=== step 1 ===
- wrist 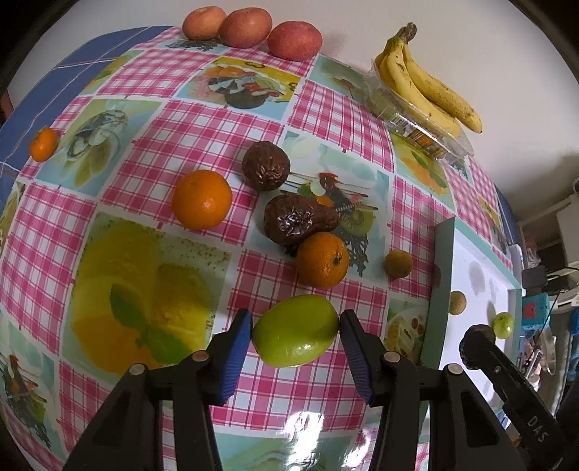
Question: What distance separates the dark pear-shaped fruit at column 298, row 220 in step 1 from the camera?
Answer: 13.6 centimetres.

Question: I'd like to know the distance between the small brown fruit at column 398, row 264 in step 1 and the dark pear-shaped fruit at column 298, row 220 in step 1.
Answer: 9.3 centimetres.

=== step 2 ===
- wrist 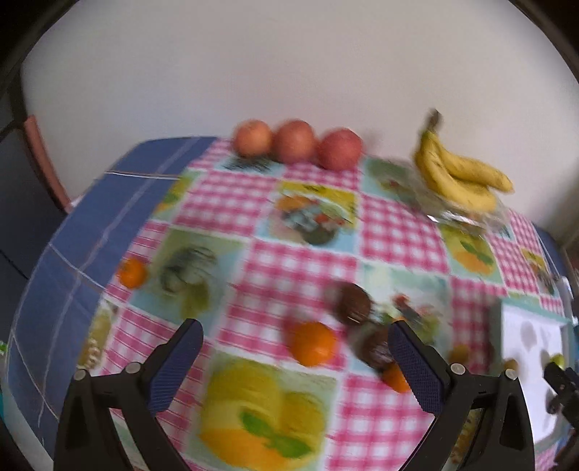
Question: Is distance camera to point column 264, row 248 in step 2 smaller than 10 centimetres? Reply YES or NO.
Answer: NO.

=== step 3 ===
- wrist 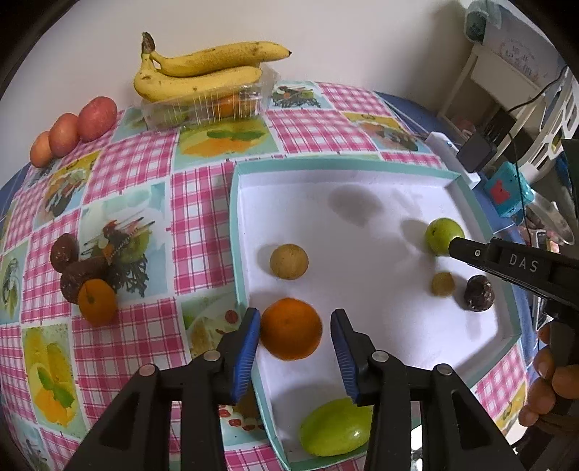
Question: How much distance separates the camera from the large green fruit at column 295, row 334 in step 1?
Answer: 10.4 centimetres.

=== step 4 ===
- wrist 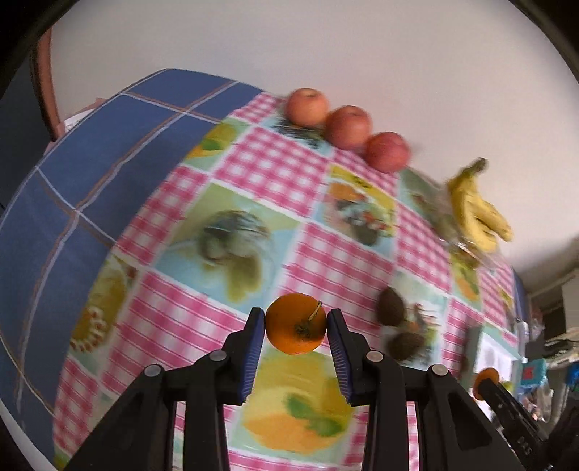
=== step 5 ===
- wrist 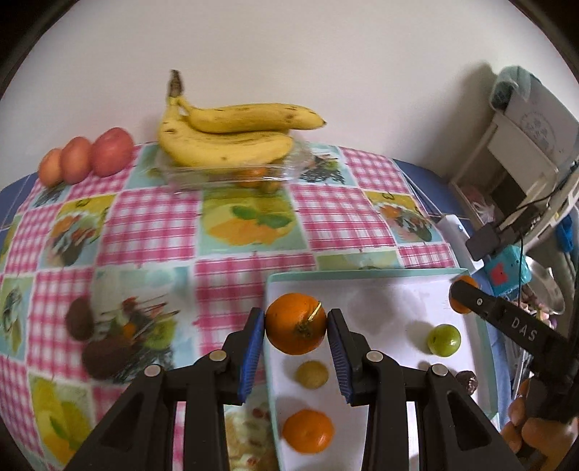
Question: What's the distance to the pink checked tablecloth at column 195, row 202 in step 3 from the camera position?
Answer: 18.5 centimetres.

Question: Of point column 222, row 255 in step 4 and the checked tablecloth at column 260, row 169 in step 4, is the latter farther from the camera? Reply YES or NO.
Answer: YES.

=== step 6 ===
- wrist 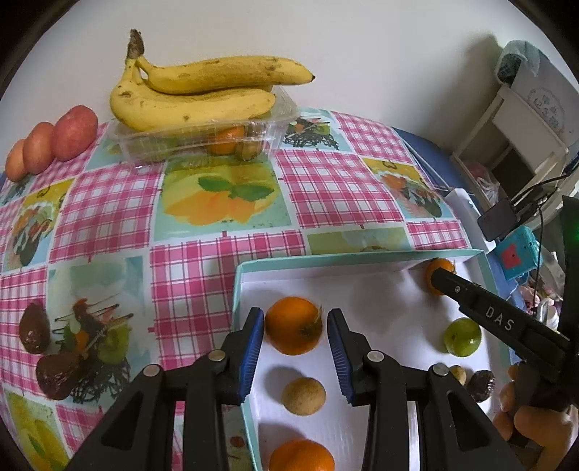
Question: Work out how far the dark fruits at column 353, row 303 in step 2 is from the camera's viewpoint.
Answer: 18.6 centimetres.

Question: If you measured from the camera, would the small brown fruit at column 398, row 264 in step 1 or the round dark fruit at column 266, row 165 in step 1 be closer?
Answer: The round dark fruit.

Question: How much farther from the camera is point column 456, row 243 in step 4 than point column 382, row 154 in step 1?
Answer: 8.9 centimetres.

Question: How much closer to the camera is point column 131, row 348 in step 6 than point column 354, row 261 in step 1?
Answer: 5.8 centimetres.

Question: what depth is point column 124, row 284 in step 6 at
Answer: 13.0 centimetres.

